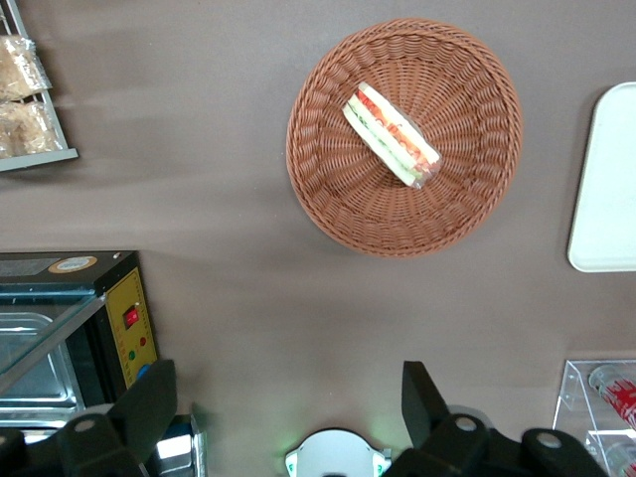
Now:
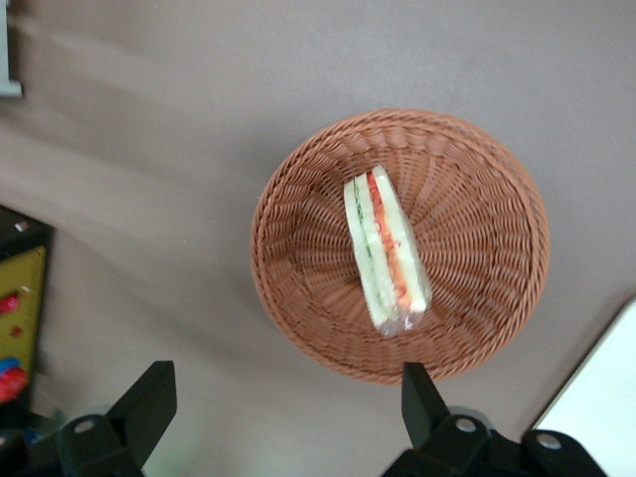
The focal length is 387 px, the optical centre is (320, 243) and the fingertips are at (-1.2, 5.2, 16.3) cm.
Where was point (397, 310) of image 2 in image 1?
[419, 168]
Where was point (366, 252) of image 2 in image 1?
[379, 143]
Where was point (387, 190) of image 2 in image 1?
[375, 95]
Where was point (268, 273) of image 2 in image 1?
[315, 202]
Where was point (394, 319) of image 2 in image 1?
[420, 175]
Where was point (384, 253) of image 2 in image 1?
[393, 137]
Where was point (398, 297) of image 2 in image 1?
[416, 158]
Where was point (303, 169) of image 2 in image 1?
[308, 110]
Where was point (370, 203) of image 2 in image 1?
[366, 111]
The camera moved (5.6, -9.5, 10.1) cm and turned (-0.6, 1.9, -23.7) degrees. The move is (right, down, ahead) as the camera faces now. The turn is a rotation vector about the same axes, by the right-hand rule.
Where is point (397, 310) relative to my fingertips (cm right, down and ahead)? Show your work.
Same point in image 1: (419, 168)
Lens distortion: small
Corrected for the turn = (419, 168) rotated by (0.6, -1.9, 23.7) degrees = (428, 208)
Disparity in y = 208 - 310 = -102 px
Pixels from centre = 208 - 243 = -35 px
Depth = (focal length · move down - pixels from centre · move ahead) / disparity = (387 · (-9.5) - (-35) · 10.1) / (-102) = (-3676.5 - (-353.5)) / (-102) = -3323 / (-102) = 32.6 cm
Right of the camera = (x - centre x) · depth / focal length = (397 - 320) · 32.6 / 387 = 6.5 cm
Down from the camera = (y - centre y) · depth / focal length = (310 - 243) · 32.6 / 387 = 5.6 cm
Offset = (right, down, depth) - fingertips = (6.5, 5.6, 32.6) - (-1.2, 5.2, 16.3) = (7.7, 0.4, 16.3) cm
Between the fingers? no
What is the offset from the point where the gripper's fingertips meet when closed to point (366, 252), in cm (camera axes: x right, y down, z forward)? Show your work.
Same point in image 1: (379, 143)
Lens distortion: small
Corrected for the turn = (379, 143) rotated by (0.6, -1.9, 23.7) degrees = (402, 169)
Disparity in y = 169 - 252 = -83 px
Pixels from centre = 169 - 243 = -74 px
Depth = (focal length · move down - pixels from centre · move ahead) / disparity = (387 · (-9.5) - (-74) · 10.1) / (-83) = (-3676.5 - (-747.4)) / (-83) = -2929.1 / (-83) = 35.3 cm
Right of the camera = (x - centre x) · depth / focal length = (366 - 320) · 35.3 / 387 = 4.2 cm
Down from the camera = (y - centre y) · depth / focal length = (252 - 243) · 35.3 / 387 = 0.8 cm
Offset = (right, down, depth) - fingertips = (4.2, 0.8, 35.3) - (-1.2, 5.2, 16.3) = (5.4, -4.4, 19.0) cm
Between the fingers? no
